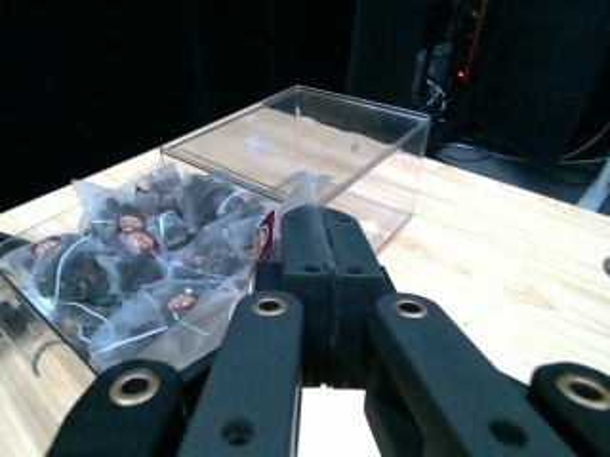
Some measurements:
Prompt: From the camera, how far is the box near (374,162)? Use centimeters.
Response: 31.5cm or so.

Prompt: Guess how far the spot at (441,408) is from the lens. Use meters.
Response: That's 0.052m.

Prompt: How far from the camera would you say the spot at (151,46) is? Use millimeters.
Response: I'd estimate 1110mm.

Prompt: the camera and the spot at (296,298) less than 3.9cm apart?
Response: no

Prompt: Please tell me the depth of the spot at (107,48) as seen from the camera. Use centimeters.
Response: 101.3cm, roughly.

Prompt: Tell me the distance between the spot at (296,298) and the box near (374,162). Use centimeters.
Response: 25.1cm

